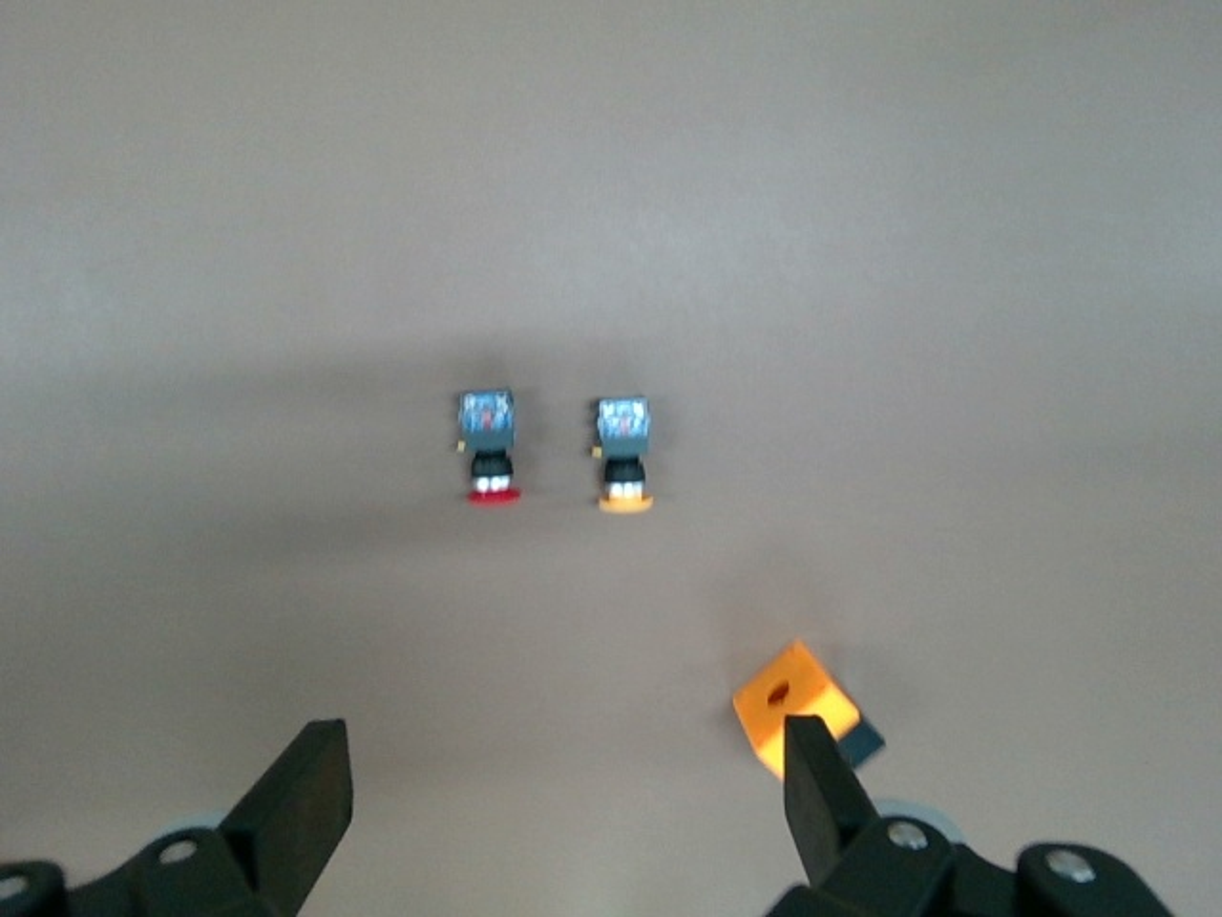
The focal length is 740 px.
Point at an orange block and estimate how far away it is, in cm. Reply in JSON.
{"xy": [791, 686], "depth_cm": 53.7}
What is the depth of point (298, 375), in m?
0.505
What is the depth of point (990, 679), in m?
0.595
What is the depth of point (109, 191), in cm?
47.2
